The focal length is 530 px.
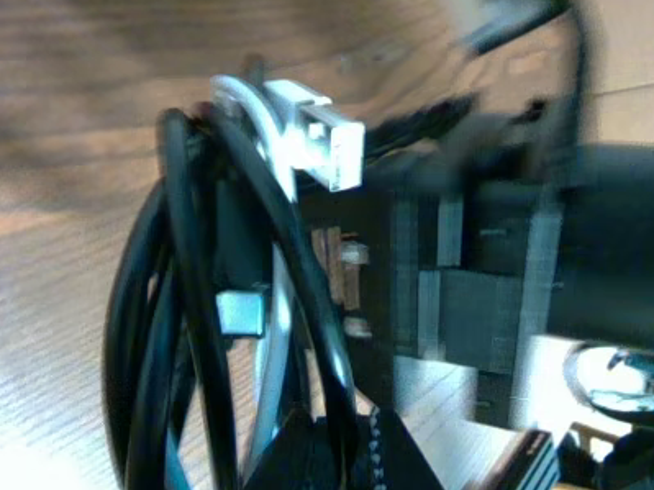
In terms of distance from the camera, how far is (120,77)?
265 mm

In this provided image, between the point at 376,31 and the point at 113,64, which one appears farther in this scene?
the point at 376,31

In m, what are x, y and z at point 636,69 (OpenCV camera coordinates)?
(0.430, -0.243, 0.722)

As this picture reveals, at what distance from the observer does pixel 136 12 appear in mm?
271

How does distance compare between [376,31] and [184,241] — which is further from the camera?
[376,31]

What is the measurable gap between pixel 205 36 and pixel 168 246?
0.234 metres

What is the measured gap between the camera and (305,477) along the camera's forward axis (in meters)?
0.071

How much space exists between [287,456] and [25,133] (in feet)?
0.715

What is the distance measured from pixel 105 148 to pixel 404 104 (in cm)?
25.0

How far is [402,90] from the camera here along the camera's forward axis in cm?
42.9

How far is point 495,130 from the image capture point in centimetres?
14.5

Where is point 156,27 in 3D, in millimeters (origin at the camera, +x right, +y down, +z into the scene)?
(-88, -113, 279)

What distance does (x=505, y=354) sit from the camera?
0.119 m

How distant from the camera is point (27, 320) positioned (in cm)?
23.3

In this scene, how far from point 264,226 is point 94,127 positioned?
0.614 ft

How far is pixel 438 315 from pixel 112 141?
0.202 m

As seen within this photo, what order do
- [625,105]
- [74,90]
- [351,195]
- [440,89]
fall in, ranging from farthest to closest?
[625,105] > [440,89] > [74,90] > [351,195]

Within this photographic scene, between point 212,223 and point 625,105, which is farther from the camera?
point 625,105

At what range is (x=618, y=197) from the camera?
128 millimetres

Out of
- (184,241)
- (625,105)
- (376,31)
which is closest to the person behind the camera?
(184,241)

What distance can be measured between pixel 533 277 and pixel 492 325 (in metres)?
0.015

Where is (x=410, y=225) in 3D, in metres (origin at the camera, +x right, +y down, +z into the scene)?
(0.018, -0.004, 0.114)

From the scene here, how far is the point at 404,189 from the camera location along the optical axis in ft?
0.368
